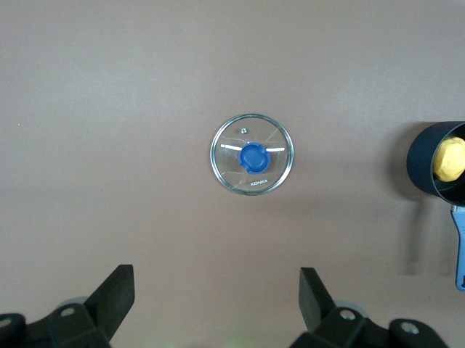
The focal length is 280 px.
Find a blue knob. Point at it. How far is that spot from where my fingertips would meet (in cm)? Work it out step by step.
Where the fingertips would meet: pixel (217, 283), depth ≈ 16.4 cm
Blue knob: pixel (254, 156), depth ≈ 55.4 cm
Forward = object depth − fingertip depth = 55.4 − 16.4 = 39.0 cm
Right of the fingertips ≈ 4.9 cm
Down from the fingertips ≈ -10.3 cm
Total distance = √(forward² + right² + down²) = √(39.0² + 4.9² + (-10.3)²) = 40.6 cm
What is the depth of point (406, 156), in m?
0.605
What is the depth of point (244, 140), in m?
0.590
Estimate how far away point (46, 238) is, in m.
0.615
